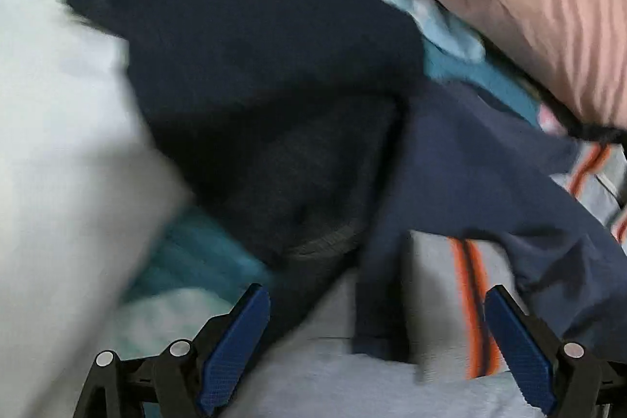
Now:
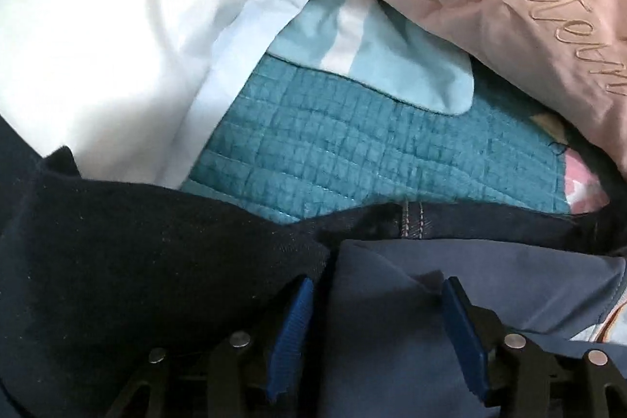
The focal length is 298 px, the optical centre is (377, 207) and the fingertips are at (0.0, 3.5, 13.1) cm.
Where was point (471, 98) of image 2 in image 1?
[482, 57]
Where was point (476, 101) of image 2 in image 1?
[485, 62]
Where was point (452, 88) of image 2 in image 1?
[471, 49]
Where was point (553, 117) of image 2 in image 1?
[531, 81]
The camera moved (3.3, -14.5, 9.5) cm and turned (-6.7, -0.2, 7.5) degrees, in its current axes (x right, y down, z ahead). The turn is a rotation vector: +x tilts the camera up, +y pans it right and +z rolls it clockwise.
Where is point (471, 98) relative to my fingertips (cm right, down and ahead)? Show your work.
Match in image 1: (482, 57)
Lens distortion: too large to triangulate
Depth by eye ≈ 16.6 cm
Right of the camera ≈ 5.7 cm
Down from the camera ≈ -6.6 cm
From the fingertips = (right, down, depth) - fingertips = (5.7, -6.6, 16.6) - (0.0, 3.5, 13.1) = (5.7, -10.1, 3.5) cm
Between the fingers? no
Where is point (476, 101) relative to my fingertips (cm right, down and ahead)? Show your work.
Match in image 1: (485, 62)
Lens distortion: too large to triangulate
Depth by eye ≈ 18.1 cm
Right of the camera ≈ 6.6 cm
Down from the camera ≈ -7.0 cm
From the fingertips = (right, down, depth) - fingertips = (6.6, -7.0, 18.1) - (0.0, 3.5, 13.1) = (6.6, -10.5, 5.0) cm
Between the fingers? no
